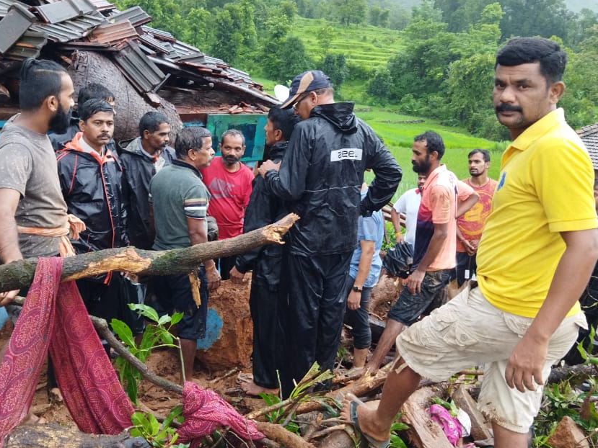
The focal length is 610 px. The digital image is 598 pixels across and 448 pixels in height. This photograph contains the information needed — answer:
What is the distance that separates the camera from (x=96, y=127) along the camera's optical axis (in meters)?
3.66

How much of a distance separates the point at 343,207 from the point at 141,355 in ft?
5.21

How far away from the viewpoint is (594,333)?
368 centimetres

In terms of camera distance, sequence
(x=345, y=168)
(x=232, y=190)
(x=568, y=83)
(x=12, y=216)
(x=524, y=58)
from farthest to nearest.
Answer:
(x=568, y=83) → (x=232, y=190) → (x=345, y=168) → (x=12, y=216) → (x=524, y=58)

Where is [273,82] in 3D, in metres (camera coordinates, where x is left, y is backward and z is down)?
(1.42, -33.68, -7.91)

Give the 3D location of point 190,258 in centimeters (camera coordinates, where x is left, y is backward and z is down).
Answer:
(40, -220, 12)

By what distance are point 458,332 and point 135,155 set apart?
2.79 meters

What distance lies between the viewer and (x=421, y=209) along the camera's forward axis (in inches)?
189

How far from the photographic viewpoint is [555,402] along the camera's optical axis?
12.1 feet

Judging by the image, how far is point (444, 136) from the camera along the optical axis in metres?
33.2

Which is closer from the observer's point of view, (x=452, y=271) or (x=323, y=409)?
(x=323, y=409)

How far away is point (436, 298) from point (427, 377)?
9.90 ft

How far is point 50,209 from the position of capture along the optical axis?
3.11 meters

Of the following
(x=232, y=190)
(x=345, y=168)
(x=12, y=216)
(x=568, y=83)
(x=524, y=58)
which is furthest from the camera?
(x=568, y=83)

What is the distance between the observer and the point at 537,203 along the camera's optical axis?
6.91ft

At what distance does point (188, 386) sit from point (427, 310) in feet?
11.7

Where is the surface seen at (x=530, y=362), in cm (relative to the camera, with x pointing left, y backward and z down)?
(-76, -203, 46)

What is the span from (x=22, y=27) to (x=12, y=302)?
8.01ft

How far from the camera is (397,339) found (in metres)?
2.41

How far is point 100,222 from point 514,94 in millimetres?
2650

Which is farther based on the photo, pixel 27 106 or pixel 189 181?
pixel 189 181

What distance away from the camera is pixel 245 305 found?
474cm

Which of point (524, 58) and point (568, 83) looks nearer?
point (524, 58)
